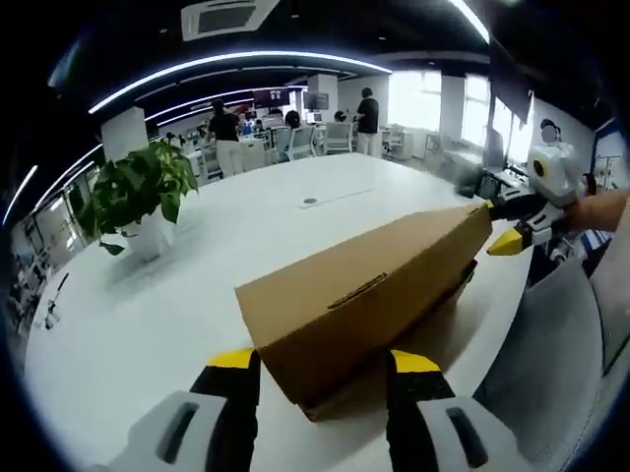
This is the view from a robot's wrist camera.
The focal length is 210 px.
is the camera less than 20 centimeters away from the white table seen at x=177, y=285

no

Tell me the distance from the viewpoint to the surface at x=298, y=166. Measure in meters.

I'd say 0.97 meters.

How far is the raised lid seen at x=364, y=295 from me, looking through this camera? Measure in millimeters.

About 98 millimeters.

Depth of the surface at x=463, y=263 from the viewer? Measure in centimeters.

The camera is 15 centimeters from the surface at x=463, y=263.

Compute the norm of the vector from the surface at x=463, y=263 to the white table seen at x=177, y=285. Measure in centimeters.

47 centimeters or so.

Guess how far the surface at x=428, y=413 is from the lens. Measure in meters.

0.05 meters or so.

